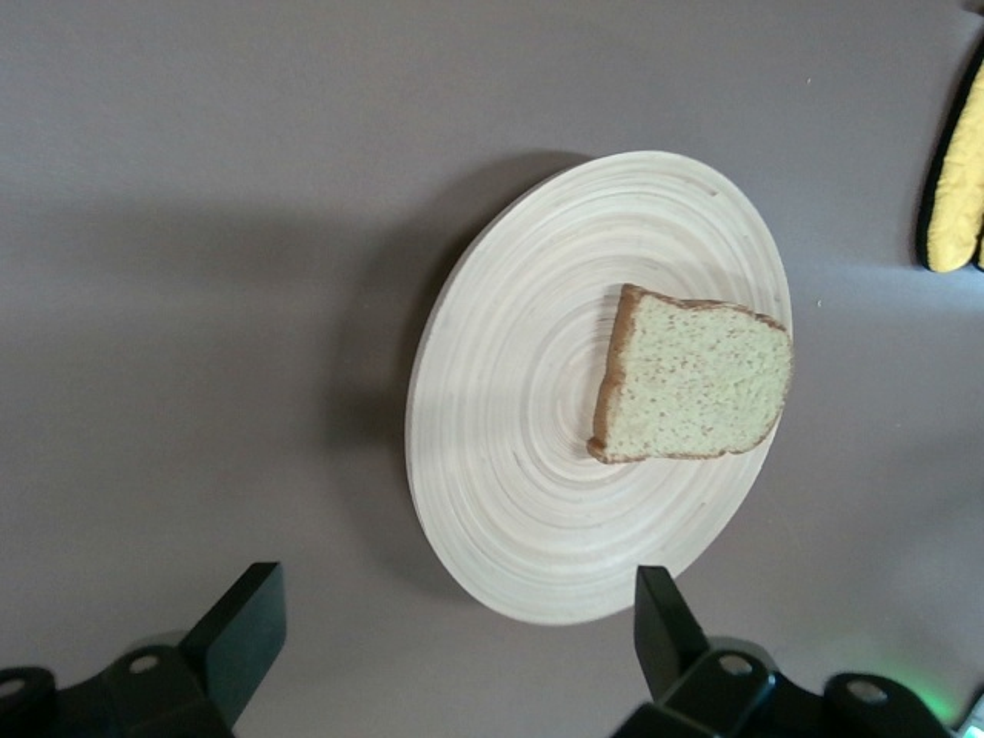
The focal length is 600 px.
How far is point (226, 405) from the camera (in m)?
0.297
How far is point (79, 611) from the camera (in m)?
0.286
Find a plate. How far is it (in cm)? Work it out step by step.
Position in the image: (541, 529)
Edges: (557, 623), (634, 153)
Size in the image = √((634 - 557)² + (623 - 153)²) = 476 px
Actual size ≈ 30.5 cm
Depth = focal length · actual size / size in the image = 600 · 30.5 / 476 = 38.4 cm
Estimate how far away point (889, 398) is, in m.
0.615
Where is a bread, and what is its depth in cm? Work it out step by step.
Position in the image: (698, 372)
Edges: (679, 457), (712, 302)
Size in the image = √((712 - 679)² + (457 - 302)²) = 158 px
Actual size ≈ 10.9 cm
Depth = focal length · actual size / size in the image = 600 · 10.9 / 158 = 41.4 cm
